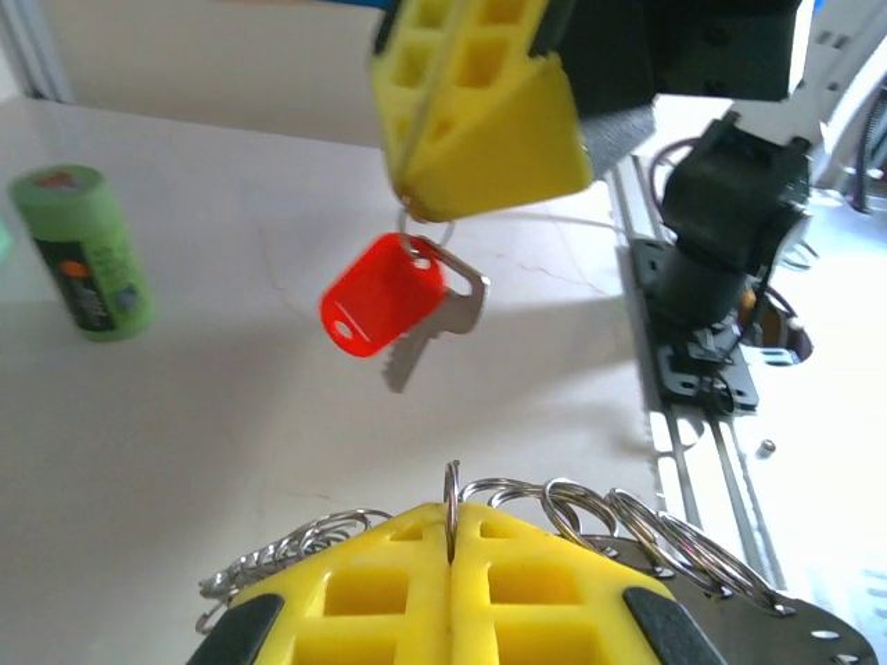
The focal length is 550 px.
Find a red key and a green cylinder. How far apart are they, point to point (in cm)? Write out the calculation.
Red key: at (381, 298), depth: about 12.8 cm
Green cylinder: at (81, 250), depth: about 32.3 cm
Difference across the image: about 20.7 cm
Depth difference = 32.3 - 12.8 = 19.5 cm
Distance = sqrt(difference across the image^2 + depth difference^2) = sqrt(20.7^2 + 19.5^2) = 28.4 cm
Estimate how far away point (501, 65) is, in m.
0.108
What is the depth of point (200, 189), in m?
0.530
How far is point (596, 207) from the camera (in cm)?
57.2
